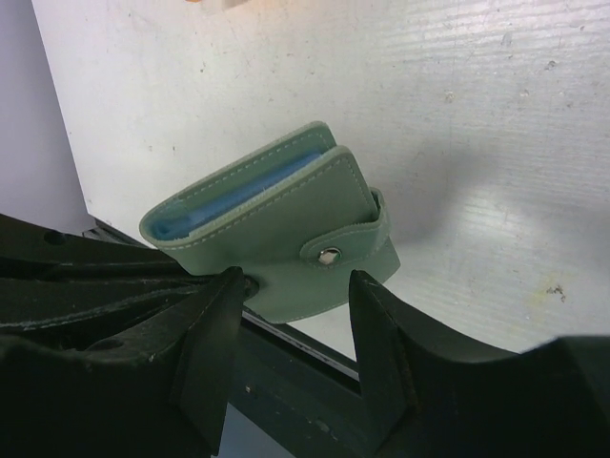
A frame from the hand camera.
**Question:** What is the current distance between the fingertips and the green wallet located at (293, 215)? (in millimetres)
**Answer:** Right now, the green wallet located at (293, 215) is 30 millimeters from the gripper tips.

